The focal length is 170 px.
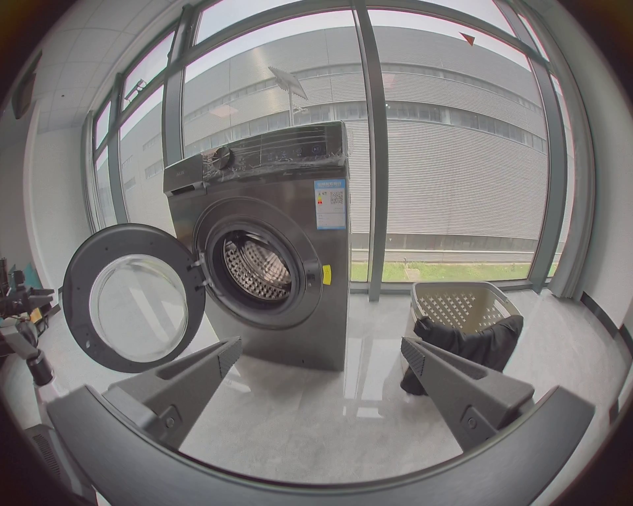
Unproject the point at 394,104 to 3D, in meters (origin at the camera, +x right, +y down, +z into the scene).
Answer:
(0.428, -0.822, 0.706)

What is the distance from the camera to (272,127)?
0.89 metres

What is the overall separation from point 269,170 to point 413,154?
873 mm

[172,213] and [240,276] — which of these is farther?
[240,276]

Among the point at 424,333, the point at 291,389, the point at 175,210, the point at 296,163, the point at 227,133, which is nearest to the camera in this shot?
the point at 296,163

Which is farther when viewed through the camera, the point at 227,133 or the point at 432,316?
the point at 227,133

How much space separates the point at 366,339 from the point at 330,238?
24.76 inches

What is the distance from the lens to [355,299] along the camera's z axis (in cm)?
107.3

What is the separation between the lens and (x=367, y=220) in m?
0.98

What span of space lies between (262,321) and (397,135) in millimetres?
1114

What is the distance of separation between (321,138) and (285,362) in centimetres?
77.9

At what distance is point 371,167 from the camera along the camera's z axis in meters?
0.82

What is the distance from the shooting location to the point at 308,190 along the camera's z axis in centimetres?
36.0

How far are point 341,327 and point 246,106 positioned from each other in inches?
53.15

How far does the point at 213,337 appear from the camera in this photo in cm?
79.7

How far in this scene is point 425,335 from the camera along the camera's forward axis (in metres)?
0.38

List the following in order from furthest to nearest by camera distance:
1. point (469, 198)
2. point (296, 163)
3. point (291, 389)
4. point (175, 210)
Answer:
point (469, 198) > point (291, 389) > point (175, 210) > point (296, 163)

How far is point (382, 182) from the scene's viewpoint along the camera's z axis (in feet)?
2.52

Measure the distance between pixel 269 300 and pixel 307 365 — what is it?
0.32 meters

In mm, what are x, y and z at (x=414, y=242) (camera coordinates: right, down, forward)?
(620, -69, 997)

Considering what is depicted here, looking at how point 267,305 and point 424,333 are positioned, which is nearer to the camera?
point 424,333

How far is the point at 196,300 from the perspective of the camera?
492 millimetres

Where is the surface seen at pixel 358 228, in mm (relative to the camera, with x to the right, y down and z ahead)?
(249, -152, 1018)
